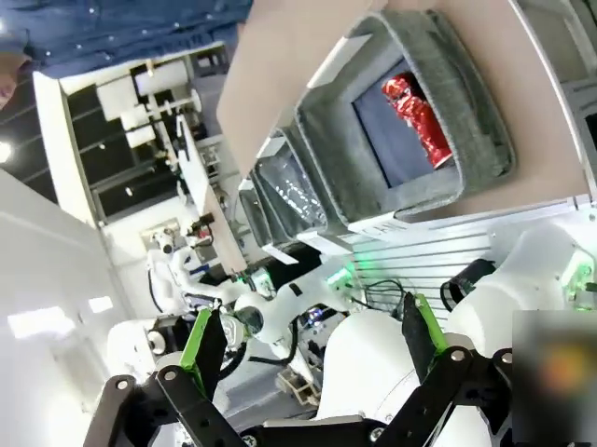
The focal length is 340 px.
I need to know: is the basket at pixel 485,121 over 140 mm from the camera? yes
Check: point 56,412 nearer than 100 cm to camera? no
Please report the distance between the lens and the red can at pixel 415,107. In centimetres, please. The distance between the lens and the red can at pixel 415,107 is 38.3 cm.
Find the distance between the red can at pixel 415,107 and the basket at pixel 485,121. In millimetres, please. The distance separating the red can at pixel 415,107 and the basket at pixel 485,121 is roughly 98 mm.
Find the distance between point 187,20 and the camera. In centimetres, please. Point 187,20 lies at roughly 74.7 cm from the camera.
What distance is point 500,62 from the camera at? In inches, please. The distance from the camera to point 500,62 is 11.4 in.
